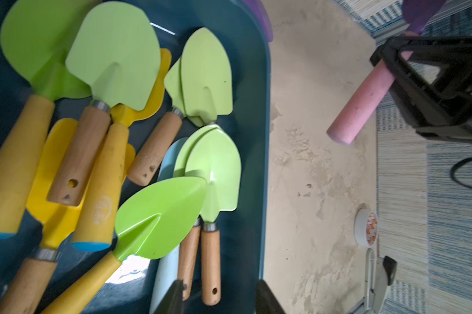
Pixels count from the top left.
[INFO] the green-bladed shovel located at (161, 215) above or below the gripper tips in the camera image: above
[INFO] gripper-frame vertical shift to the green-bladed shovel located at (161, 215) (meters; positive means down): 0.05
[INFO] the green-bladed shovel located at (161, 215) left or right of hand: left
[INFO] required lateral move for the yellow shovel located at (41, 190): left
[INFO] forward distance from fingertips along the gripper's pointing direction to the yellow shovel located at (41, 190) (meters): 0.07
